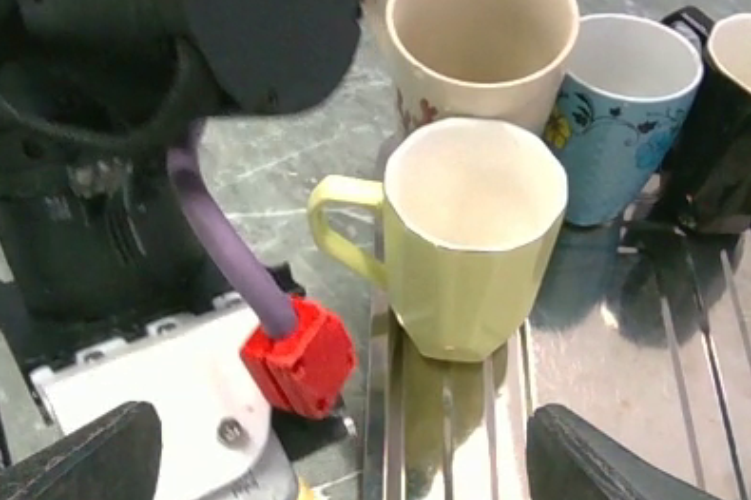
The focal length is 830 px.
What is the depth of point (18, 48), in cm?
19.1
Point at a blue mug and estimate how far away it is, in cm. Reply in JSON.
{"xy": [630, 134], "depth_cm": 43.5}
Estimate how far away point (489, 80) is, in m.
0.458
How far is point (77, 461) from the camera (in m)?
0.113
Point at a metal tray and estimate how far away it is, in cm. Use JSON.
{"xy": [670, 341], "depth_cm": 46.9}
